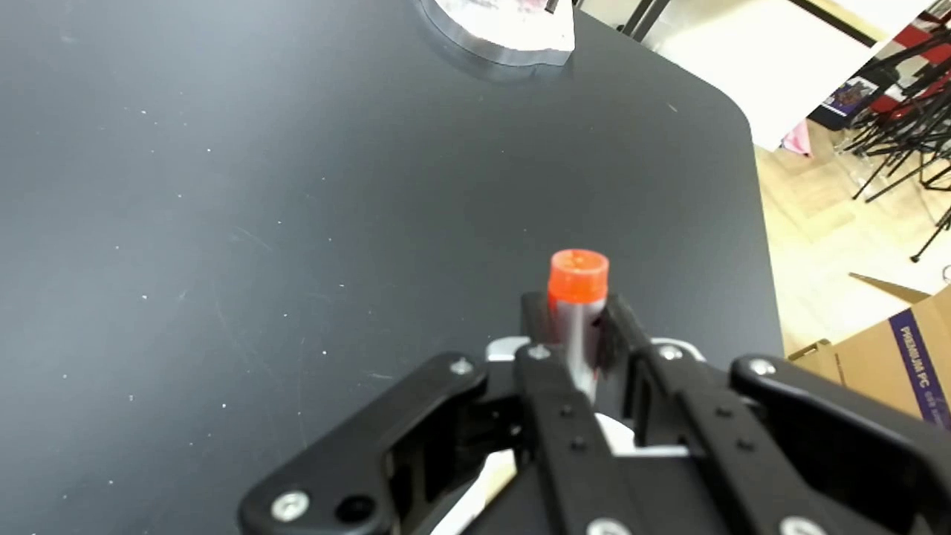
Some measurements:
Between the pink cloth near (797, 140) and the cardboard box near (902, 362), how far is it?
156.3 cm.

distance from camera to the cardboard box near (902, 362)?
134.5 cm.

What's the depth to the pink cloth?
257.9 cm.

